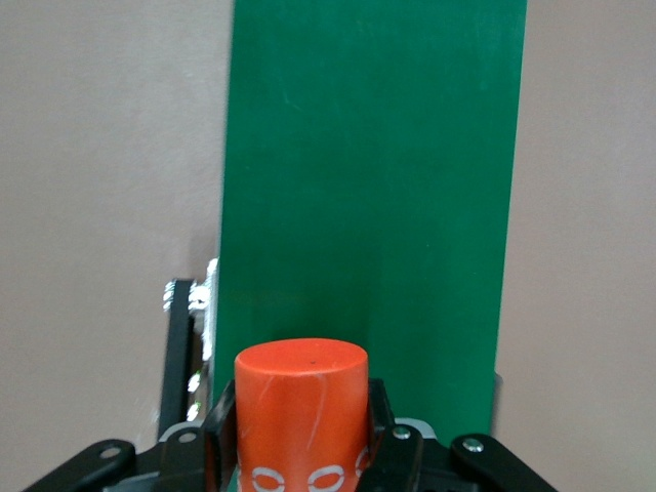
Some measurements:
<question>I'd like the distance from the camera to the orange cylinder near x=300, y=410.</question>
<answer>About 11.2 centimeters</answer>
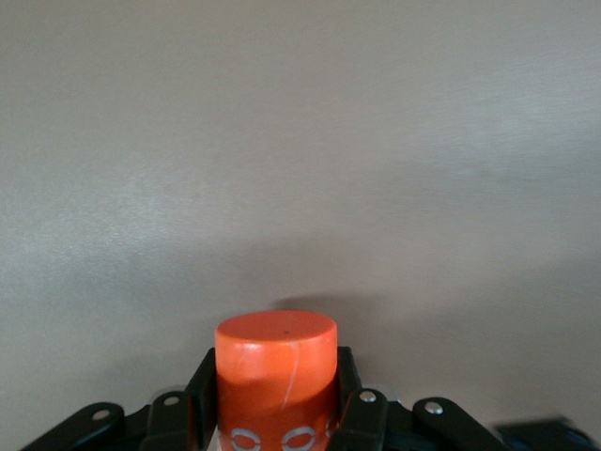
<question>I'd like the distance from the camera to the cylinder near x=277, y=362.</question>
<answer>About 11.7 centimeters</answer>
